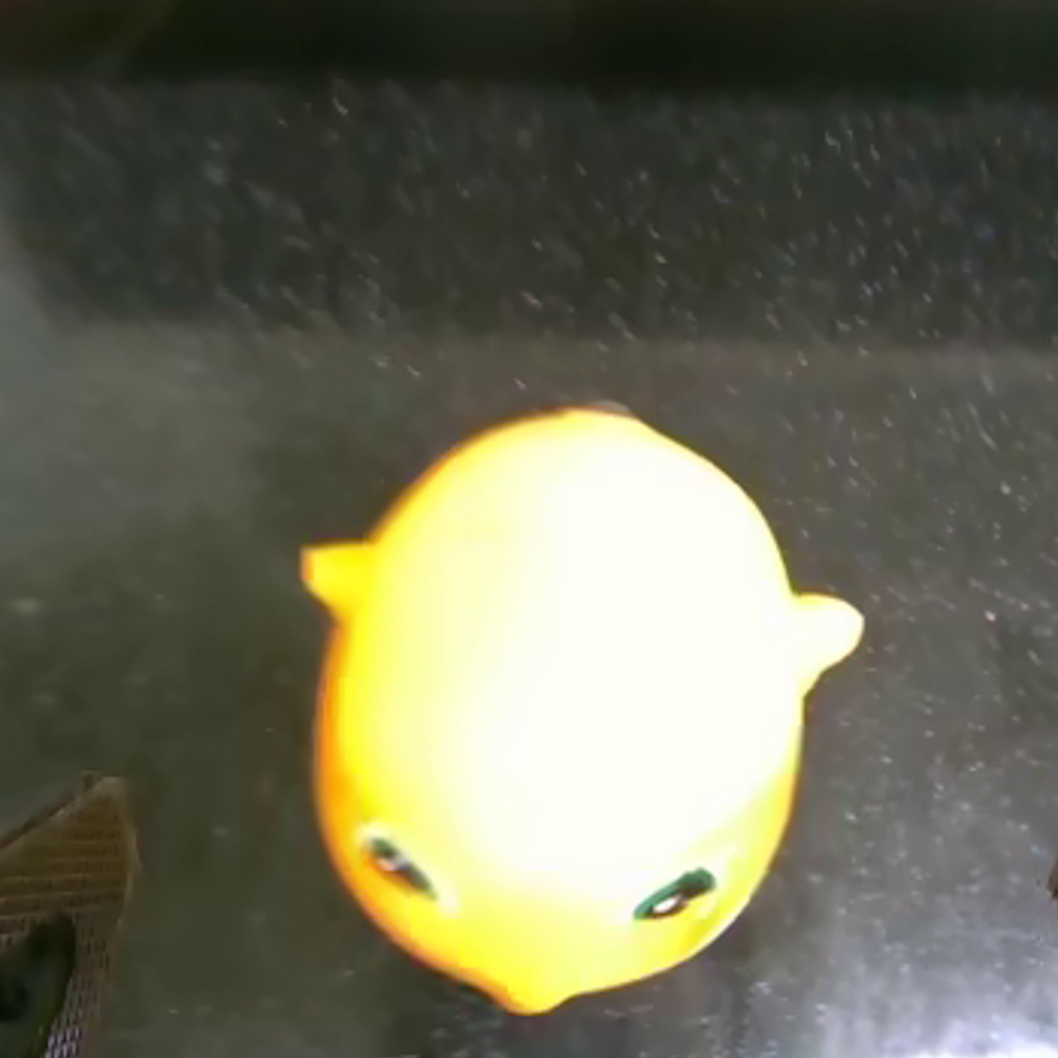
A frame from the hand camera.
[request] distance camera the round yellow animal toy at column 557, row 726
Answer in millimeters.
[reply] 97 millimeters
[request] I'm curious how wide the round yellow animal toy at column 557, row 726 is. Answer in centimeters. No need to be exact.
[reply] 7 centimeters
